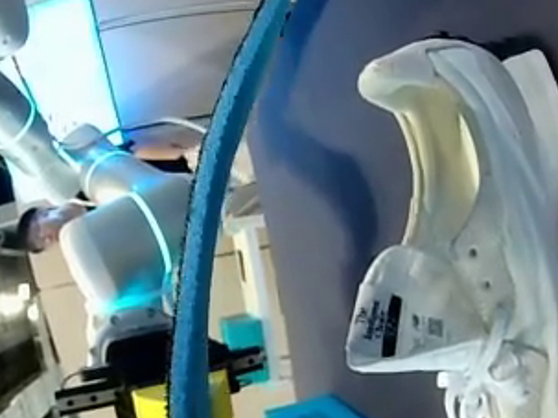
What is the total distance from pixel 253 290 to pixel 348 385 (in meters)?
1.181

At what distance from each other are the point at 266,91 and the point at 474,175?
2.053 feet

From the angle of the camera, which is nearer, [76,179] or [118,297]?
[118,297]

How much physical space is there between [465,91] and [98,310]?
380mm

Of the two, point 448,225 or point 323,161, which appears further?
point 323,161

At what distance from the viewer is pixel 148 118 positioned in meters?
2.159

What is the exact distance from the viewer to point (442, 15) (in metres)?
0.279

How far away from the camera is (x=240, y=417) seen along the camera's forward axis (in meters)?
2.252

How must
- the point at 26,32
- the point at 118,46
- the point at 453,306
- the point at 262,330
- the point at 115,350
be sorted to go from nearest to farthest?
the point at 453,306 → the point at 115,350 → the point at 26,32 → the point at 262,330 → the point at 118,46

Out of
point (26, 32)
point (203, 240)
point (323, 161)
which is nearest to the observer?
point (203, 240)

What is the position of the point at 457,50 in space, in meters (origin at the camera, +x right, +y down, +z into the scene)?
(0.108, -0.095, 0.198)

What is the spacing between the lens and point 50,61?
155.1 cm

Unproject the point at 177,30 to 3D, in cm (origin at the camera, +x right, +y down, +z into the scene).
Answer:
(-56.9, -116.0, 224.7)

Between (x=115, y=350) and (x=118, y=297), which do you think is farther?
(x=118, y=297)

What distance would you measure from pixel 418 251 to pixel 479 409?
112 millimetres

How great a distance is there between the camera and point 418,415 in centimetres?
39.3

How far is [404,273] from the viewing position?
0.205 m

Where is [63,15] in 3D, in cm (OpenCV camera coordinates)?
(-92.7, -97.4, 148.3)

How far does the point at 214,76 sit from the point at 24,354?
208.43 inches

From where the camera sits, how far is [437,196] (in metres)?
0.237

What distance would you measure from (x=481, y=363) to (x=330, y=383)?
0.588 m

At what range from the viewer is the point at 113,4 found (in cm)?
213.6

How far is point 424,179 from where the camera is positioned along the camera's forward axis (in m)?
0.239
